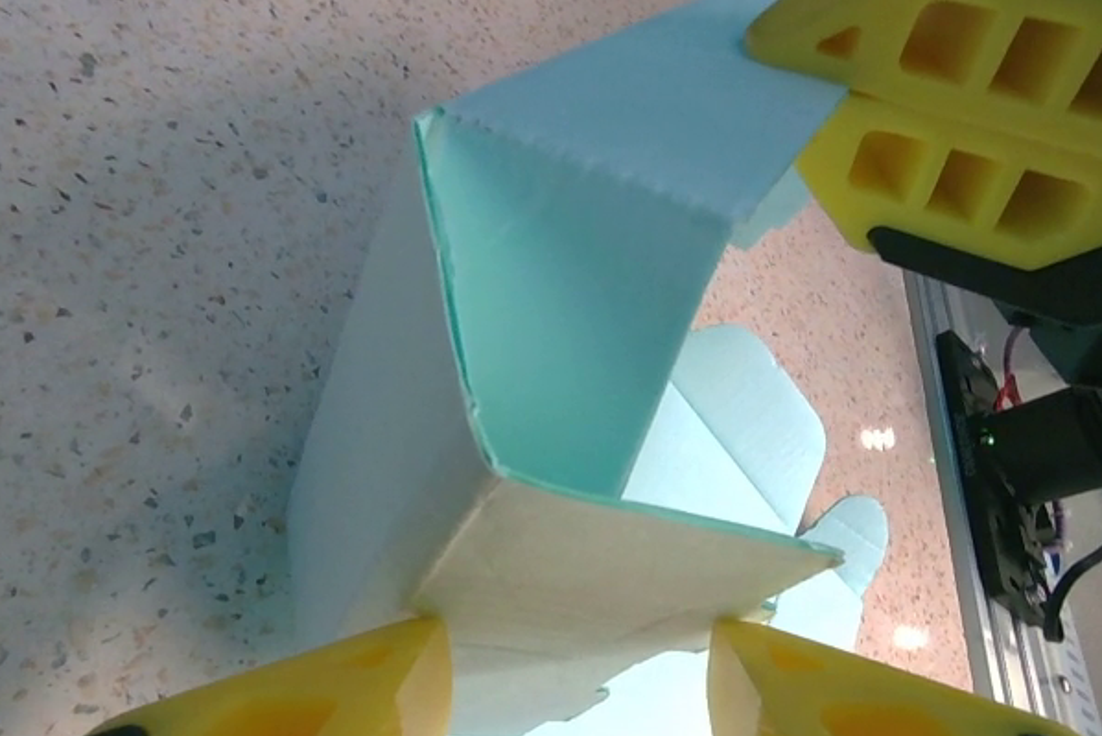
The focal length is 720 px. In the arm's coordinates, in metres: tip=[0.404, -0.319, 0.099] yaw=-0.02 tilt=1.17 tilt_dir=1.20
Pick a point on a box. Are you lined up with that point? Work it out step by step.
Box: pixel (570, 305)
Spot straight below the gripper: (579, 657)
Offset right in the picture ~ -0.023 m
Offset up in the picture ~ 0.031 m
Picture right, in the arm's axes = (cos(yaw), sin(yaw)) = (cos(-0.02), sin(-0.02)) = (1.000, -0.020)
Picture up, in the arm's axes = (-sin(yaw), cos(yaw)) = (0.020, 1.000)
Move = offset right * picture right + offset up * picture up = -0.023 * (1.000, -0.020) + 0.031 * (0.020, 1.000) = (-0.022, 0.031) m
Goal = tip + move = (0.404, -0.319) + (-0.022, 0.031) = (0.382, -0.288) m
Distance to move = sqrt((-0.022)**2 + 0.031**2) = 0.038 m
Lined up (within 0.02 m)? 0.038 >= 0.02, so no
